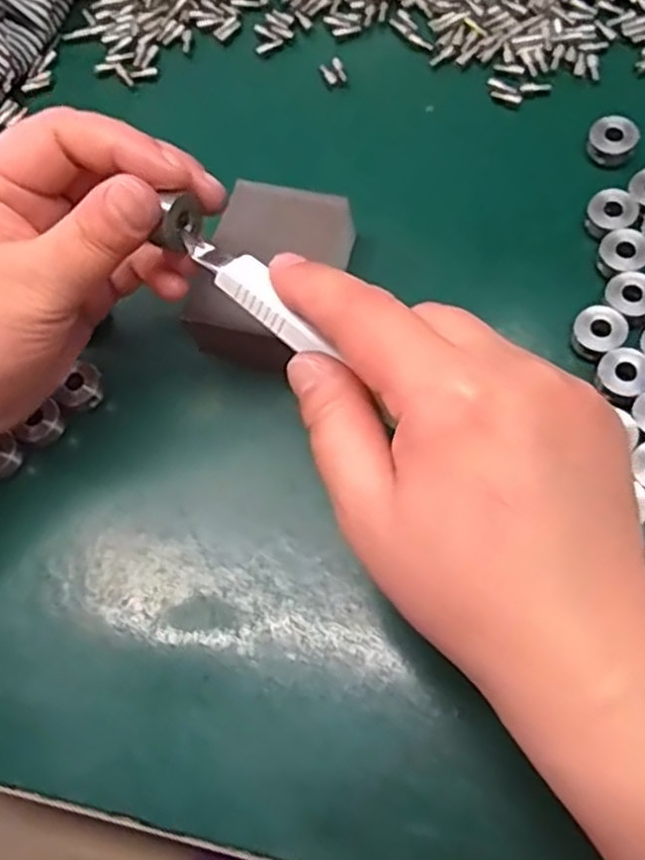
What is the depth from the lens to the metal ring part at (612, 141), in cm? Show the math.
Edge pixels: (587, 139), (640, 139)
Actual span across the view ≈ 2.3 cm
Span in pixels = 640 − 587 = 53 px
Focal length ≈ 760 px
Distance = focal length × actual span ÷ span in pixels = 760 × 2.3 ÷ 53 = 33.0 cm
